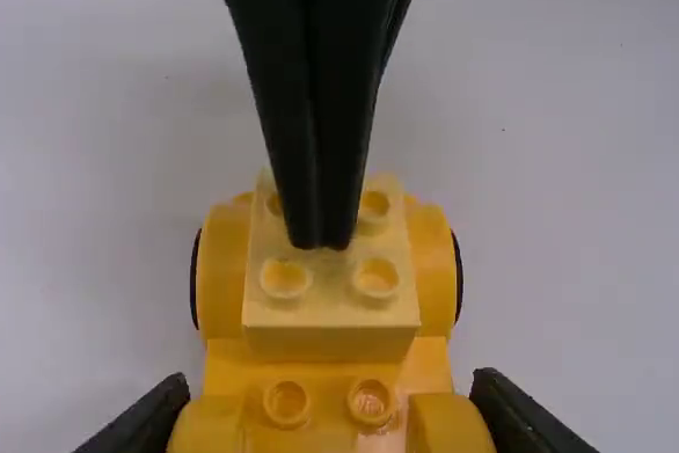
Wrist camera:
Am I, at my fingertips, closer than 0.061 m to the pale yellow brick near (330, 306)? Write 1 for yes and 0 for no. 1
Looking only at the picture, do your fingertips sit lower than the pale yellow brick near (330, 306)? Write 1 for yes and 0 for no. 1
